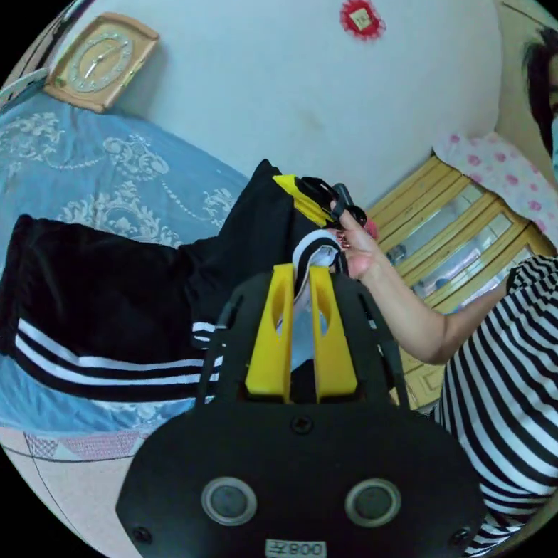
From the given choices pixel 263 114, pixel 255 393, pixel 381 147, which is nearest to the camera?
pixel 255 393

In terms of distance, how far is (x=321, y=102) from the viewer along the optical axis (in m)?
0.80

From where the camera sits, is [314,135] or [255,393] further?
[314,135]

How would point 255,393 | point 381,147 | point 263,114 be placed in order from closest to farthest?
point 255,393 → point 263,114 → point 381,147

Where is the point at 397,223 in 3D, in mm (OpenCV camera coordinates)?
(1021, -489, 1499)

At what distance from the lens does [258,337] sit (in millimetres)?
81

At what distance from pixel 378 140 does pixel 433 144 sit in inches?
28.90

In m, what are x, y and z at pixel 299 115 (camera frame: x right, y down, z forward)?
(0.082, -0.867, 0.849)

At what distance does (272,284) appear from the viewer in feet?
0.35

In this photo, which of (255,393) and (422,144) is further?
(422,144)

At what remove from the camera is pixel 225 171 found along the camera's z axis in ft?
2.92

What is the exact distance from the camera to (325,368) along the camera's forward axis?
6.8 cm

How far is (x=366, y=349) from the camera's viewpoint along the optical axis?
0.07m

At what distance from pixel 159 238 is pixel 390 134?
156.6 cm

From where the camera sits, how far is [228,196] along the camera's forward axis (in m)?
0.77

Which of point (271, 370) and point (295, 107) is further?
point (295, 107)

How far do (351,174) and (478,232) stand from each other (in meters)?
1.18

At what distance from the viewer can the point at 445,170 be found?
4.015 ft

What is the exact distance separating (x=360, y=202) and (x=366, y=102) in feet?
2.91

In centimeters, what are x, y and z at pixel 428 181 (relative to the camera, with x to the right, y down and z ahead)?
(131.1, -87.9, 133.7)

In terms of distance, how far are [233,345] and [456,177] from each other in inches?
82.36

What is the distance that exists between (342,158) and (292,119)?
0.48m

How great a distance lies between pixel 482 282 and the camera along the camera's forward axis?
1.05m
